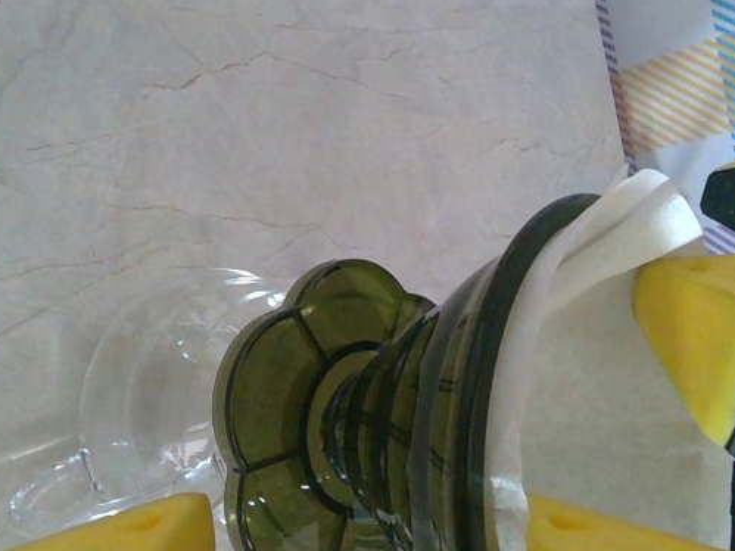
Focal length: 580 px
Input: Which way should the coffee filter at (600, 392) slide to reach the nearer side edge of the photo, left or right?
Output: Right
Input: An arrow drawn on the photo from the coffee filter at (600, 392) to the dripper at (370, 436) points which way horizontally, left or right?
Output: Left
